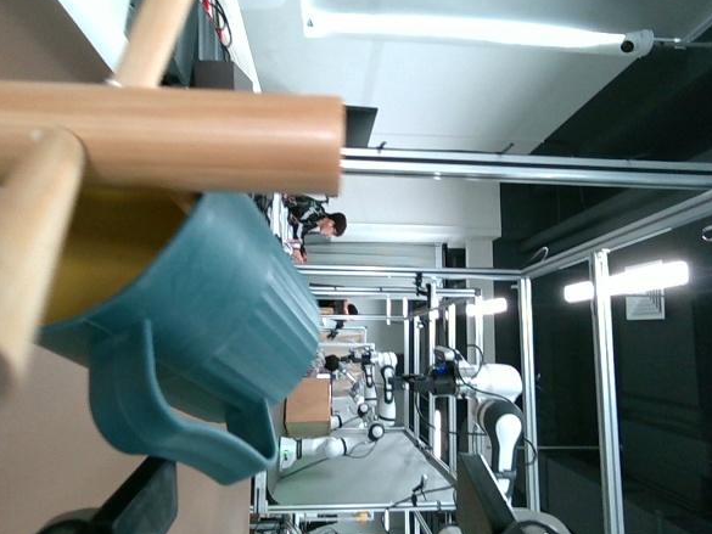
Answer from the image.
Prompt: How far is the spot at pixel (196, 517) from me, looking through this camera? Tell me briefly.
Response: 1065 mm from the camera.

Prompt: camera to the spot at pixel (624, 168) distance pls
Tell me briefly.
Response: Depth: 911 mm.

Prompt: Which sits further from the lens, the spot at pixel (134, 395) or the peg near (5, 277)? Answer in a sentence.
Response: The more distant is the spot at pixel (134, 395).

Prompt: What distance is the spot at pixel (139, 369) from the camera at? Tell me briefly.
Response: Approximately 106 mm.

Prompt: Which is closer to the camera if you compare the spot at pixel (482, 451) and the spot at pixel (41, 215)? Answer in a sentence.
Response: The spot at pixel (41, 215) is nearer the lens.

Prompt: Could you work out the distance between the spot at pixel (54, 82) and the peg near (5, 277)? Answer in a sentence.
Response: I get 536 mm.

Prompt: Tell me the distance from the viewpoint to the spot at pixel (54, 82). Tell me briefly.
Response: Somewhere near 502 mm.

